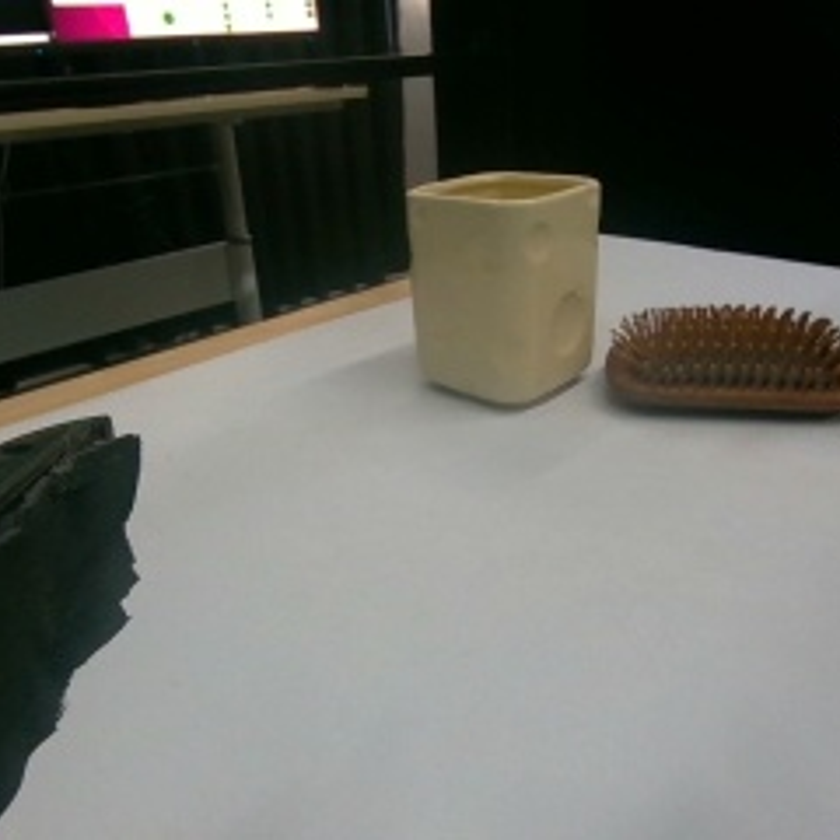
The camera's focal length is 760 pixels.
Prompt: dist the hairbrush at pixel (x=740, y=351) to the cup at pixel (x=509, y=288), in metres? Reply in plain English.
Response: The distance of the hairbrush at pixel (x=740, y=351) from the cup at pixel (x=509, y=288) is about 0.120 m.

Prompt: Teleop here, how wide is the cup at pixel (x=509, y=288) so I can set the jaws, in metres? Reply in plain English.
Response: The real width of the cup at pixel (x=509, y=288) is roughly 0.100 m.

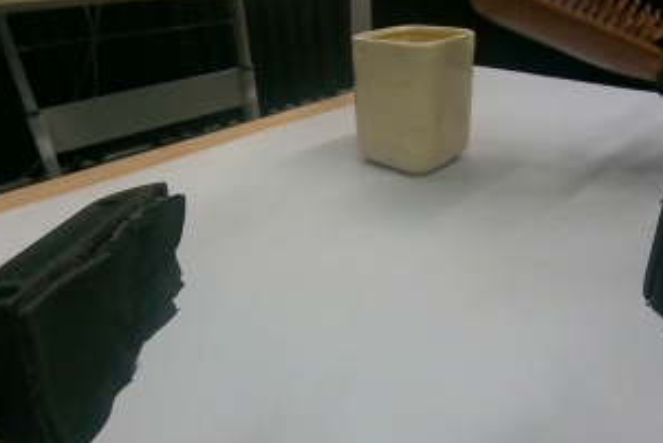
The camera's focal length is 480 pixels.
Prompt: dist the cup at pixel (x=412, y=93) to the hairbrush at pixel (x=580, y=14), in metres? Reply in plain English.
Response: The distance of the cup at pixel (x=412, y=93) from the hairbrush at pixel (x=580, y=14) is about 0.126 m.

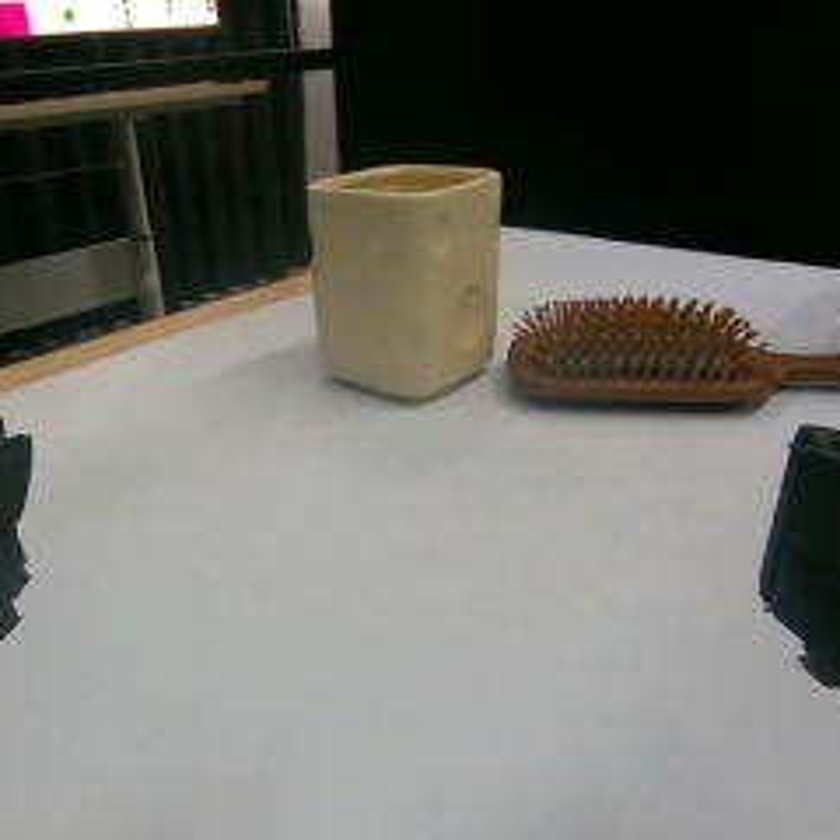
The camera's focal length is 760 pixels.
Prompt: dist the cup at pixel (x=407, y=274) to the hairbrush at pixel (x=698, y=351), in metres? Reply in plain English.
Response: The distance of the cup at pixel (x=407, y=274) from the hairbrush at pixel (x=698, y=351) is about 0.145 m.

